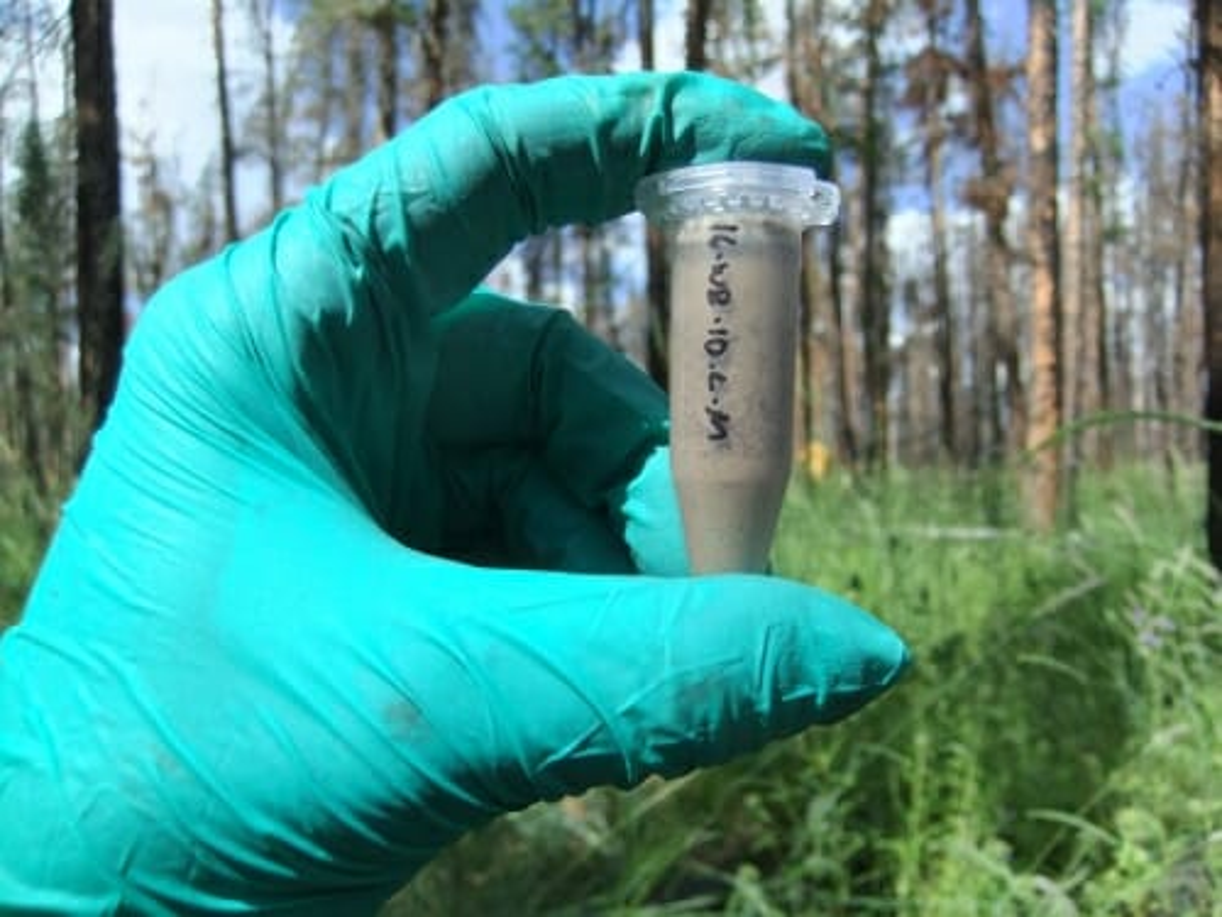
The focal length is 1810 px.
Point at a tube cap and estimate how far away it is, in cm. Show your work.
Pixel: (739, 191)
Opposite edges: (636, 191), (839, 194)
Size in pixels = sqrt((839 - 636)^2 + (194 - 191)^2) = 203 px
Physical size: about 2.0 cm
Depth = focal length * physical size / size in pixels = 1810 * 2.0 / 203 = 17.8 cm
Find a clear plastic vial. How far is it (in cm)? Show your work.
Pixel: (734, 343)
Opposite edges: (729, 568), (739, 162)
Size in pixels = sqrt((739 - 729)^2 + (568 - 162)^2) = 406 px
Physical size: about 4.0 cm
Depth = focal length * physical size / size in pixels = 1810 * 4.0 / 406 = 17.8 cm
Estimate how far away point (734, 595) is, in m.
0.17
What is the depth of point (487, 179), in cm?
19.3
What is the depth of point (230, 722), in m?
0.18
